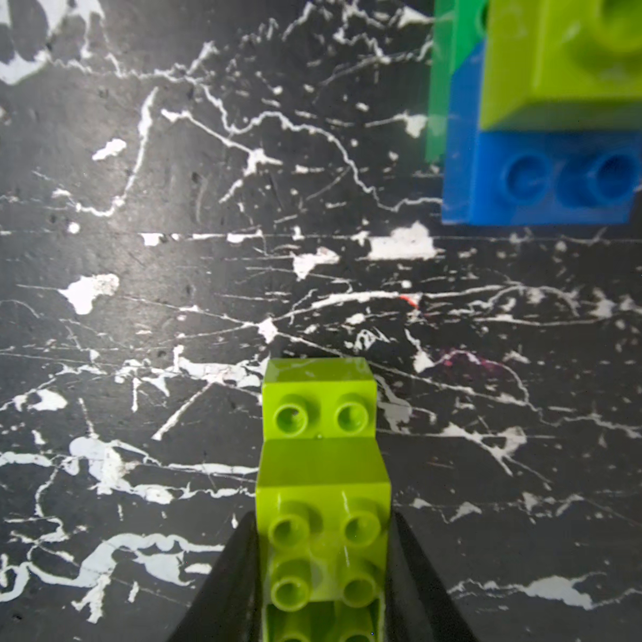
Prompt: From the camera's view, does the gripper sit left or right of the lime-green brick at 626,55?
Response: left

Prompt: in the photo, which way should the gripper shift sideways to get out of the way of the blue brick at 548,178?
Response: left

